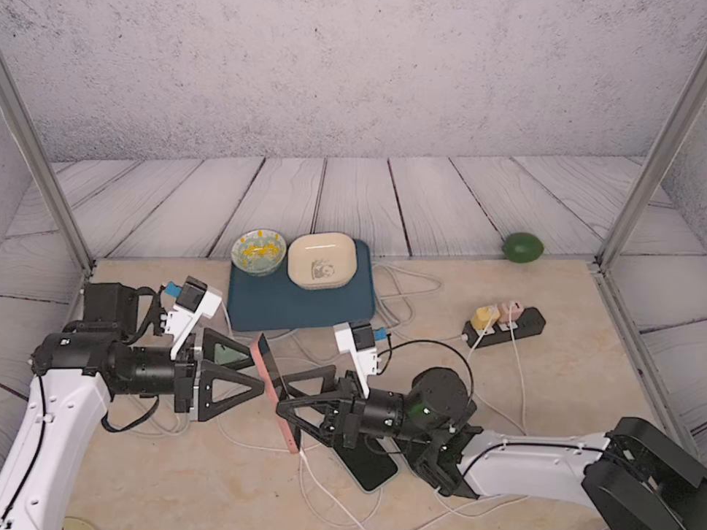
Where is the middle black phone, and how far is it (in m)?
(364, 458), 0.906 m
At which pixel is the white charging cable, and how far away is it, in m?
(367, 507), 0.879 m
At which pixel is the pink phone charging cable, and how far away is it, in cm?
(458, 516), 86.5 cm
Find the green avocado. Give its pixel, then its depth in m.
(518, 247), 1.210 m
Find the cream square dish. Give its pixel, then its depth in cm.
(314, 261), 119.3 cm
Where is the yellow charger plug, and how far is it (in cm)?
(483, 318), 105.2 cm
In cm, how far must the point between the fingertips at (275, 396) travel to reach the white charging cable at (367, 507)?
31.4
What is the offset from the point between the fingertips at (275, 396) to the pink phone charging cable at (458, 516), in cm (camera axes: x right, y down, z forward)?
27.4, 22.0, 17.8
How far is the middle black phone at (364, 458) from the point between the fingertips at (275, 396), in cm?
29.1
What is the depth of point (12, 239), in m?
0.995
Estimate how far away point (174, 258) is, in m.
1.256
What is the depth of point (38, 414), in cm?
49.8
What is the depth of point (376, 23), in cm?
89.3
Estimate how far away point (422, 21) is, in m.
0.891
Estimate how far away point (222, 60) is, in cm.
93.8
